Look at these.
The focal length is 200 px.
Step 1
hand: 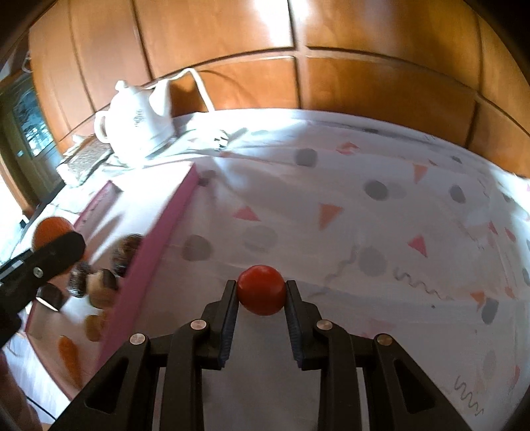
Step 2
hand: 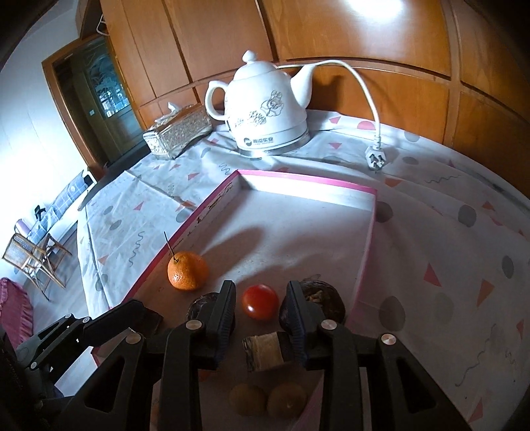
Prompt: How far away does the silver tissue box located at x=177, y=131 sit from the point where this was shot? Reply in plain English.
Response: Measured from the camera, the silver tissue box located at x=177, y=131 is 45.4cm away.

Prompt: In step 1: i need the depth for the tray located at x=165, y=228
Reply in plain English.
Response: The tray located at x=165, y=228 sits 18.8cm from the camera.

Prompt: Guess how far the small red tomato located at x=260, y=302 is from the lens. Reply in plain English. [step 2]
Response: The distance between the lens and the small red tomato located at x=260, y=302 is 14.8cm.

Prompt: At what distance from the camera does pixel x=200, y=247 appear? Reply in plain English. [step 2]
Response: The camera depth at pixel x=200, y=247 is 22.9cm.

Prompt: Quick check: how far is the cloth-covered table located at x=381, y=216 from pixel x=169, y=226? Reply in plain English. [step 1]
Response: The Euclidean distance from the cloth-covered table located at x=381, y=216 to pixel x=169, y=226 measures 22.2cm.

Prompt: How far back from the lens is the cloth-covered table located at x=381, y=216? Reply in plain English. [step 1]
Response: Relative to the camera, the cloth-covered table located at x=381, y=216 sits at a depth of 19.1cm.

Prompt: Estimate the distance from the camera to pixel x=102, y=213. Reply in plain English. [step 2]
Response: The range from the camera to pixel x=102, y=213 is 38.8cm.

